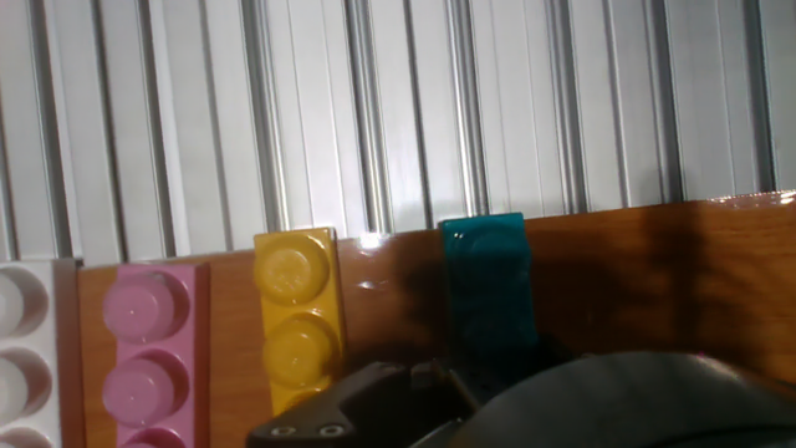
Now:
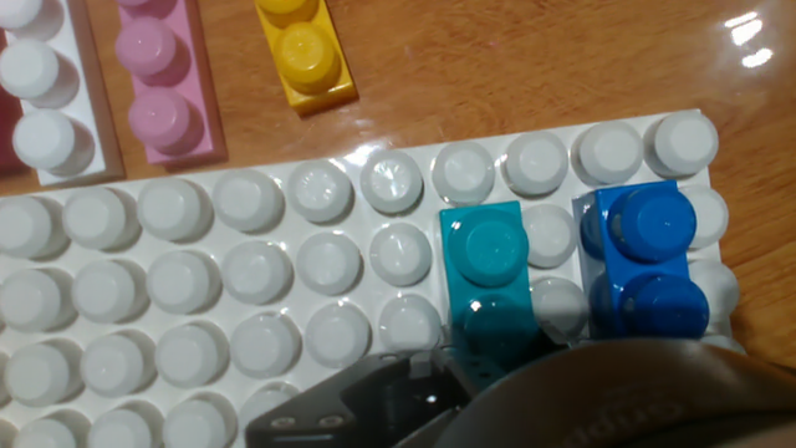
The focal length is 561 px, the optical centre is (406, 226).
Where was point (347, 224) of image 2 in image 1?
out of view
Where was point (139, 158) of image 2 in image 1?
out of view
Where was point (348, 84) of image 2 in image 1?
out of view
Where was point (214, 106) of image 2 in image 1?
out of view
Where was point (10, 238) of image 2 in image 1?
out of view
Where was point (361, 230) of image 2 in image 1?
out of view
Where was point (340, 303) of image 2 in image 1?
out of view
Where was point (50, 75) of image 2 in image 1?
out of view
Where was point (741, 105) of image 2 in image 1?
out of view
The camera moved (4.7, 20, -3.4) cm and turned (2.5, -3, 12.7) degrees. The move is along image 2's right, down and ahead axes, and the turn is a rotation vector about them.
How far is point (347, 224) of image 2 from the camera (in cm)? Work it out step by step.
Same point in image 1: out of view, so can't triangulate
Estimated depth ≈ 25.2 cm
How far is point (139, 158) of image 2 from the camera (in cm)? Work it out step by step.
Same point in image 1: out of view, so can't triangulate
Estimated depth ≈ 27.8 cm
